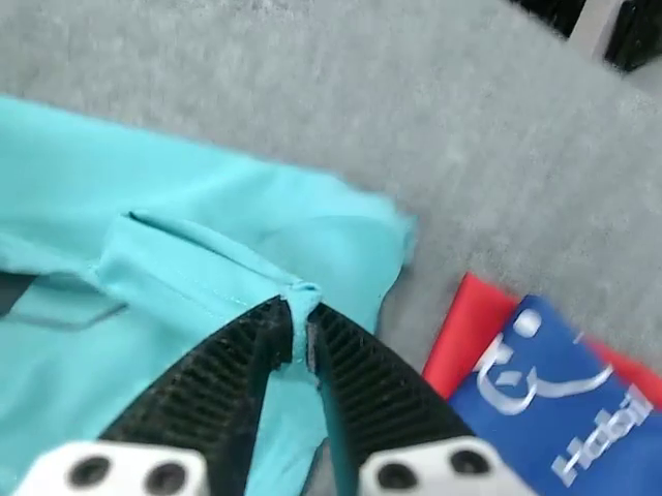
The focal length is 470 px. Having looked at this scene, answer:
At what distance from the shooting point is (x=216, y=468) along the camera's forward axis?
7.7cm

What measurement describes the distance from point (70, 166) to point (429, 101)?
196 mm

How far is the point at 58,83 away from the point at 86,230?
3.53 inches

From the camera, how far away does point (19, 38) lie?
0.248 m

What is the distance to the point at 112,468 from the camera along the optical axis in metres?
0.073

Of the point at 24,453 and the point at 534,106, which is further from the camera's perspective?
the point at 534,106

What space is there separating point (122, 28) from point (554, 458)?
0.319m

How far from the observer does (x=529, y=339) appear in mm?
244

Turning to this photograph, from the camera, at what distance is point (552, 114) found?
11.29 inches

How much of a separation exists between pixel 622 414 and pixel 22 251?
305mm

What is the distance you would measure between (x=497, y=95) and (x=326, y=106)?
10.4 centimetres

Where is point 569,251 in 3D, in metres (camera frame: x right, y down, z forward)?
(0.147, 0.007, 0.283)

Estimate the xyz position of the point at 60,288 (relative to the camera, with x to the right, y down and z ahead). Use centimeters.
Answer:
(-12.1, 2.2, 21.5)

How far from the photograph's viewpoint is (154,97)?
256 mm

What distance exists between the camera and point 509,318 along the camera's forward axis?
25.3cm

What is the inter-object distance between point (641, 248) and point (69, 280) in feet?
1.046

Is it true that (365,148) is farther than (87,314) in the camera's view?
Yes

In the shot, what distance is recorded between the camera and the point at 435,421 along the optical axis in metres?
0.088

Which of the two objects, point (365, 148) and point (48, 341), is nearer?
point (48, 341)

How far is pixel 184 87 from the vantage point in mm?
259

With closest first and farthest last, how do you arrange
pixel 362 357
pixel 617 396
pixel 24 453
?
pixel 362 357 < pixel 24 453 < pixel 617 396

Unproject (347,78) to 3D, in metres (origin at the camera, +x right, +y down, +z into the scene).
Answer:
(0.013, -0.094, 0.272)

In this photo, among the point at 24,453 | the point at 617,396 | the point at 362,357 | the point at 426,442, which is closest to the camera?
the point at 426,442
